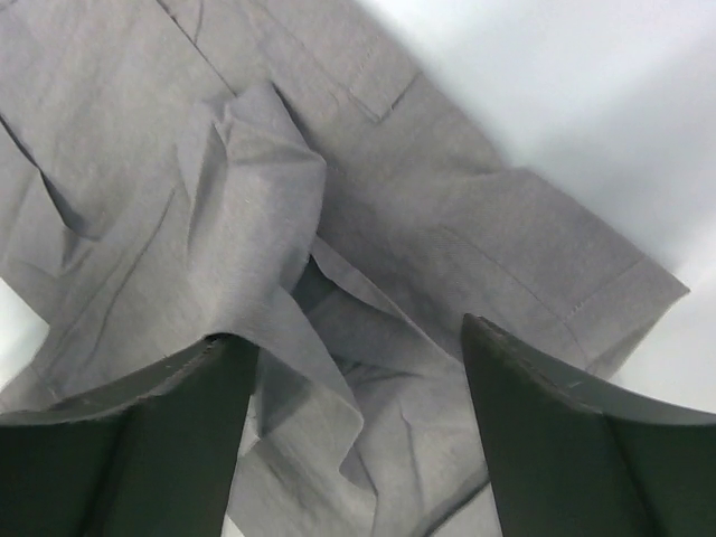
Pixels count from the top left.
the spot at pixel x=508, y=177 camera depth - 0.199 meters
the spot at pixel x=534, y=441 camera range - 0.088 meters
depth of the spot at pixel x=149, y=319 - 0.265 meters
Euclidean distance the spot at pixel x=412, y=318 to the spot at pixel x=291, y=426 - 0.099 meters
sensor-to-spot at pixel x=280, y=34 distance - 0.227 meters
